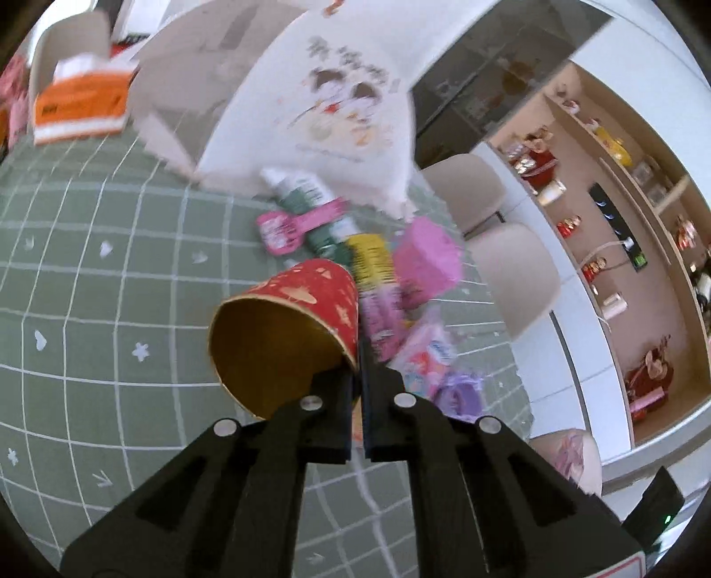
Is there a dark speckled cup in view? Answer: No.
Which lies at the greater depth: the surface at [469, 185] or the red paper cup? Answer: I'd go with the surface at [469, 185].
